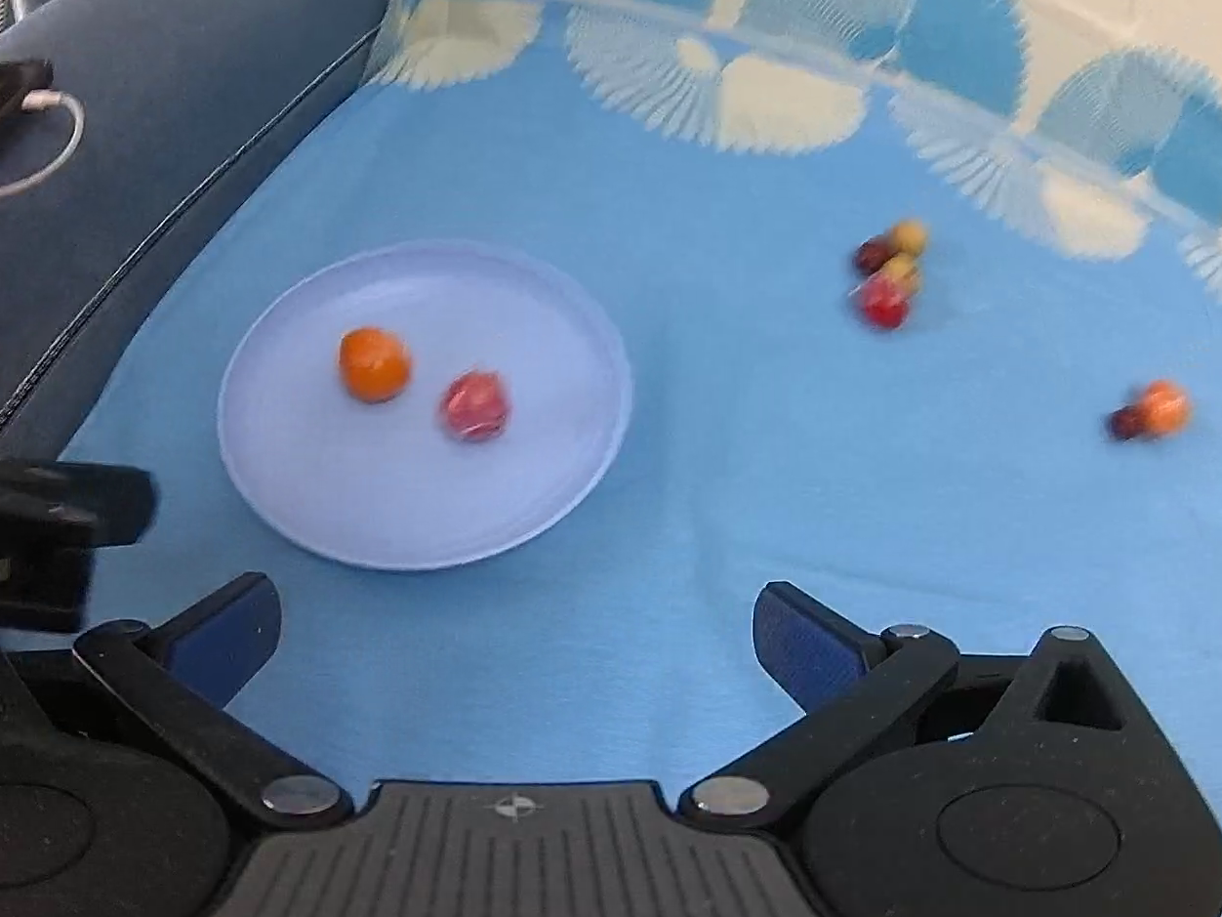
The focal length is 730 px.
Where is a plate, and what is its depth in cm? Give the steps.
Location: (369, 487)
Opposite edges: (219, 406), (631, 406)
Span in pixels = 631 − 219 = 412 px
Real span ≈ 20.2 cm
Depth = focal length × real span ÷ span in pixels = 730 × 20.2 ÷ 412 = 35.8 cm
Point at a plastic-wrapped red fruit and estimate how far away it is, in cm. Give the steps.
Location: (472, 412)
Opposite edges: (474, 371), (474, 441)
Span in pixels = 441 − 371 = 70 px
Real span ≈ 3.3 cm
Depth = focal length × real span ÷ span in pixels = 730 × 3.3 ÷ 70 = 34.4 cm
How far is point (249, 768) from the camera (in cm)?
6.1
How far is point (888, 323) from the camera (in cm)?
40.5
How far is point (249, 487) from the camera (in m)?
0.312
